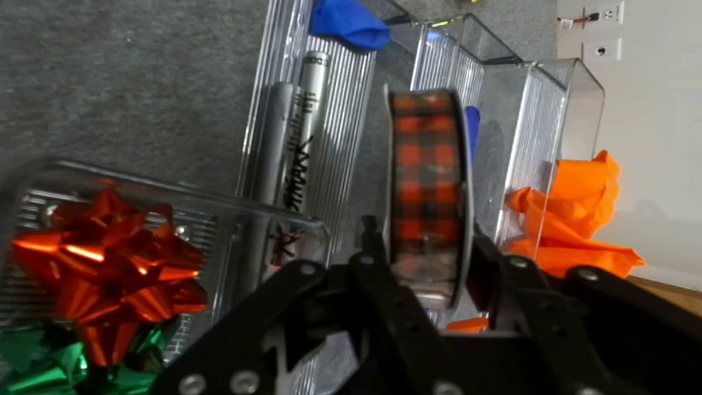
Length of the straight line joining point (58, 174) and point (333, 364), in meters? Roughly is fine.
They're about 0.20 m apart.

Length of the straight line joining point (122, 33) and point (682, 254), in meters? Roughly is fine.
They're about 2.34 m apart.

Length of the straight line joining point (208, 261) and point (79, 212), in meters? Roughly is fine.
They're about 0.06 m apart.

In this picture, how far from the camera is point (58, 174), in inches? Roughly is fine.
6 in.

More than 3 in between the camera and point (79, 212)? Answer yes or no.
Yes

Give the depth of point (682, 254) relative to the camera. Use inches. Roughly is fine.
The depth is 72 in.

